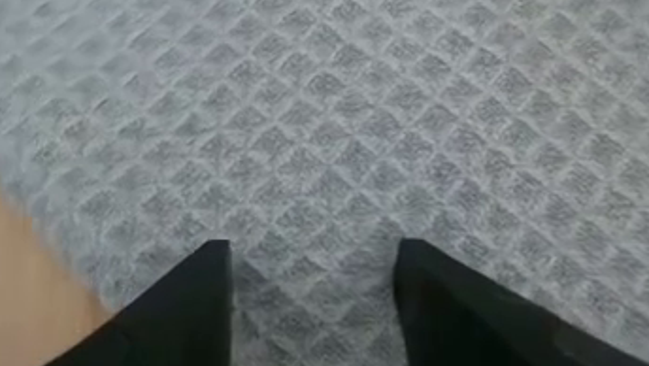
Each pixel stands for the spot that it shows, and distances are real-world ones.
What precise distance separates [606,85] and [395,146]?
0.042 meters

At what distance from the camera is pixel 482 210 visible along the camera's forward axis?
0.113 meters

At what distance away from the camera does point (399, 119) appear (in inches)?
4.63

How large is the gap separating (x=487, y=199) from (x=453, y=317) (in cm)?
3.7

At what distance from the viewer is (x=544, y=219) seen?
0.112m

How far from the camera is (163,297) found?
7.9 centimetres

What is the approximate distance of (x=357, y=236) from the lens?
11.1 centimetres

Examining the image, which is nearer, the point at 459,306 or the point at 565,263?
the point at 459,306

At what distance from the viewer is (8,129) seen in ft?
0.378

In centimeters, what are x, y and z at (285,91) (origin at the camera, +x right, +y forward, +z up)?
(-0.8, 11.9, 1.8)

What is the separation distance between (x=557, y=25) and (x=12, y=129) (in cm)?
11.0

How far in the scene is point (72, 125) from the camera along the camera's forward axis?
4.56 inches

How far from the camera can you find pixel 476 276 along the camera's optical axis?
0.089 metres

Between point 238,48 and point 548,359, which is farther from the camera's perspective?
point 238,48

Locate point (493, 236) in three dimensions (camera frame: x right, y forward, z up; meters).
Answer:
(0.030, 0.112, -0.010)

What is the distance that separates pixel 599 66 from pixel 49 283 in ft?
0.370

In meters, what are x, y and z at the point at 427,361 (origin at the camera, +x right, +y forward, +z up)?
(0.015, 0.093, -0.027)

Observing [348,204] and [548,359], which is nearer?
[548,359]

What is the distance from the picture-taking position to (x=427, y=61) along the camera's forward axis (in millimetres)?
122

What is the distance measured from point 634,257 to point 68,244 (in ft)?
0.332

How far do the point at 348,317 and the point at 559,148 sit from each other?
0.164ft
